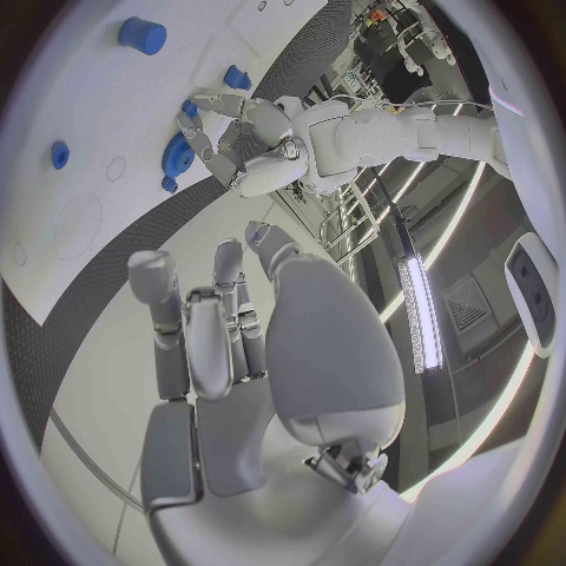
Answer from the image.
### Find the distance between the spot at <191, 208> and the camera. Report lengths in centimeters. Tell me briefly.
The camera is separated from the spot at <191, 208> by 37.3cm.

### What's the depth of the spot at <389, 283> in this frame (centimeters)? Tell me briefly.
The spot at <389, 283> lies at roughly 183.0cm from the camera.

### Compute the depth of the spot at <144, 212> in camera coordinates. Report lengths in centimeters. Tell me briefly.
The depth of the spot at <144, 212> is 19.5cm.

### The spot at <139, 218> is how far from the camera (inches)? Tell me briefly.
The distance from the camera to the spot at <139, 218> is 7.5in.

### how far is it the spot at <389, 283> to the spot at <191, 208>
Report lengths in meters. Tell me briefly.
Measured in 3D, the distance from the spot at <389, 283> to the spot at <191, 208> is 2.282m.

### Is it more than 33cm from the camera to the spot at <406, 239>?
yes

